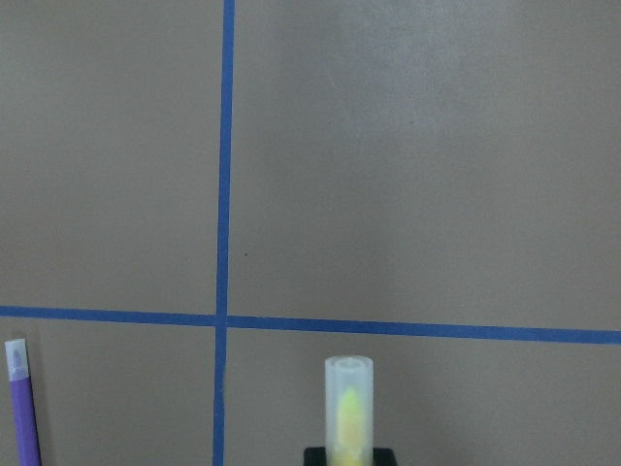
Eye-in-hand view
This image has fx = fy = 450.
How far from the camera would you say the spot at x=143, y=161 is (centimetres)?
approximately 39.8 cm

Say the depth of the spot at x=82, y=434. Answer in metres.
approximately 0.403 m

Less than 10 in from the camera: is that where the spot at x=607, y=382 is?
no

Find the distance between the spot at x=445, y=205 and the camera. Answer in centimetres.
approximately 35.5 cm

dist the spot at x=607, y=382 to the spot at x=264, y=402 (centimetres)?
approximately 26.7 cm

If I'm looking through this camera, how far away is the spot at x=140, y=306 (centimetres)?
approximately 39.6 cm

